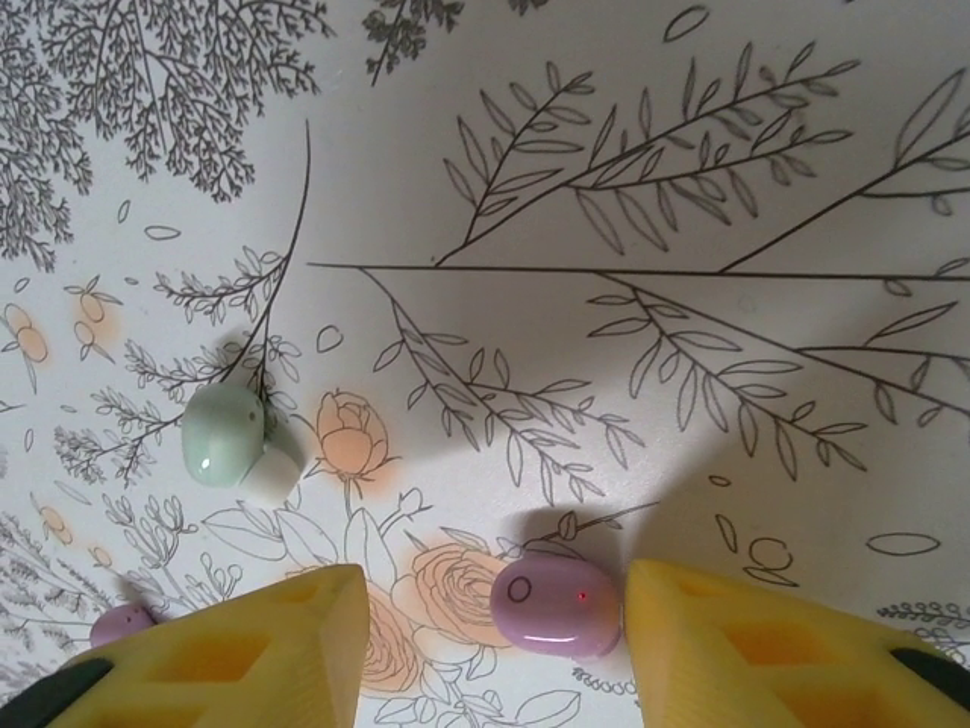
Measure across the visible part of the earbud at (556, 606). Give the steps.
Physical size ~ 1.5 cm
Endpoints: (551, 653), (563, 556)
Size in the image = sqrt((563 - 551)**2 + (653 - 556)**2) = 98 px
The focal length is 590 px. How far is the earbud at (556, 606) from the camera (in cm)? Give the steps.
Distance from the camera = focal length * physical size / size in the image = 590 * 1.5 / 98 = 9.0 cm
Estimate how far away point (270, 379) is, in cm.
11.4
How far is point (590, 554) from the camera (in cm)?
10.0
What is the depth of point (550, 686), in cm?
11.8
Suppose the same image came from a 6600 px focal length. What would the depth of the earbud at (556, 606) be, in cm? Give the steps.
Distance from the camera = focal length * physical size / size in the image = 6600 * 1.5 / 98 = 101.0 cm
